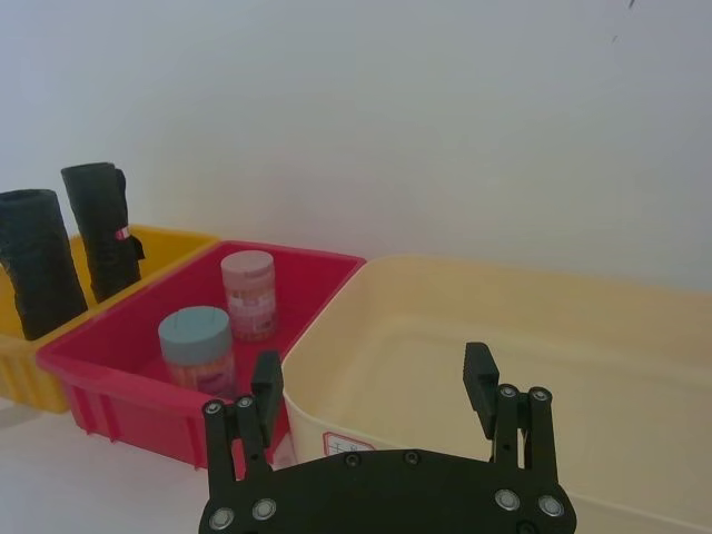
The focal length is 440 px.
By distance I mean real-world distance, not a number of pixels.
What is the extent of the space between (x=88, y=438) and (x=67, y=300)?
12.4 cm

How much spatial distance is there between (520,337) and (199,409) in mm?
308

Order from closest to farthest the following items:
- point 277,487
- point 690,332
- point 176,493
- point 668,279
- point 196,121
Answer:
point 277,487
point 176,493
point 690,332
point 668,279
point 196,121

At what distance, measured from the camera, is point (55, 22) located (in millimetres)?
537

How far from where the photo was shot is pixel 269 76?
0.481 m

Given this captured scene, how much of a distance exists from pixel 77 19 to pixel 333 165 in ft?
1.194

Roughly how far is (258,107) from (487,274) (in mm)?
316

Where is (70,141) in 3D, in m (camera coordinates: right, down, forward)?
(-0.403, -0.176, 0.607)

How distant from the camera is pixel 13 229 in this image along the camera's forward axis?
335 millimetres

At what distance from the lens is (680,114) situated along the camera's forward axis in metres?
0.374

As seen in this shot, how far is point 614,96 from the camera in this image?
384 millimetres

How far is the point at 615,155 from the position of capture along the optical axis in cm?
40.1

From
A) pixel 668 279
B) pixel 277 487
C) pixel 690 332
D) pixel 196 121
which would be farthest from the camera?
pixel 196 121

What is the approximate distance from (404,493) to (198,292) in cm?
39.4

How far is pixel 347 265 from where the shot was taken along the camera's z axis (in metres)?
0.450

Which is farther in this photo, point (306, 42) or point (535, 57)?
point (306, 42)

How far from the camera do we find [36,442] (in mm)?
321

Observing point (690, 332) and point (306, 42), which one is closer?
point (690, 332)

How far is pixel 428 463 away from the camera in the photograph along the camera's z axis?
0.367ft

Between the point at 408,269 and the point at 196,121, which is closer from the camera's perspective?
the point at 408,269

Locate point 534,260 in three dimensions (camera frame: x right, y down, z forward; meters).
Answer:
(0.189, -0.007, 0.466)

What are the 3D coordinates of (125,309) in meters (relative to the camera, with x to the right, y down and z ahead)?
(-0.197, 0.036, 0.368)

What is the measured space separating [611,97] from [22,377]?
1.772ft
